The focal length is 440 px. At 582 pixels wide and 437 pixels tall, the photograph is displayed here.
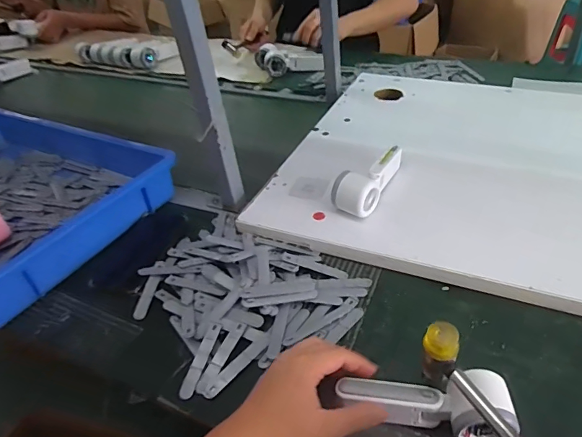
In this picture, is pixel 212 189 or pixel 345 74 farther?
pixel 345 74

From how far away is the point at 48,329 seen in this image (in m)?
0.61

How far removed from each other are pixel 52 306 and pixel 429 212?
0.57 metres

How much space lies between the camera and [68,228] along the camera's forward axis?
0.63m

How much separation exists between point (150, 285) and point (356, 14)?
39.62 inches

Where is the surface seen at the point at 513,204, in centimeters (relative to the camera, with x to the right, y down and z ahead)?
(36.0, -2.3, 68.2)

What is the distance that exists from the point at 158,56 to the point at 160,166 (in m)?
0.89

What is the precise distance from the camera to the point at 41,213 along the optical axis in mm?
828

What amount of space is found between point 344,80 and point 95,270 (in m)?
0.74

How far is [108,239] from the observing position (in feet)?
2.36

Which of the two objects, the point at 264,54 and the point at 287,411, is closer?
the point at 287,411

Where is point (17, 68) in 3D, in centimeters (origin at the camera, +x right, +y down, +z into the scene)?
(-99.8, -54.9, 170.9)

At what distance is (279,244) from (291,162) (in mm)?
211

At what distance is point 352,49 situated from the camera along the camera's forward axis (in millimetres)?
1523

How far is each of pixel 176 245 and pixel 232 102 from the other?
0.51 m

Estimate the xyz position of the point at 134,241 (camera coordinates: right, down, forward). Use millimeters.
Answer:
(-258, 38, 751)

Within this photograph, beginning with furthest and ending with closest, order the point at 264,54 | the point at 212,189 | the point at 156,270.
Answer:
the point at 264,54
the point at 212,189
the point at 156,270

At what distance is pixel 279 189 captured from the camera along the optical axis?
74.2cm

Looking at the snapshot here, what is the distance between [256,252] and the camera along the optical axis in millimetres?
618

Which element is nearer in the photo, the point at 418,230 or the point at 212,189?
the point at 418,230

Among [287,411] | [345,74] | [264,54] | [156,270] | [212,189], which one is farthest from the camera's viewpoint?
[264,54]

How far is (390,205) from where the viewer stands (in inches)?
26.64

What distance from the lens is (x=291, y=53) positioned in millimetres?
1232
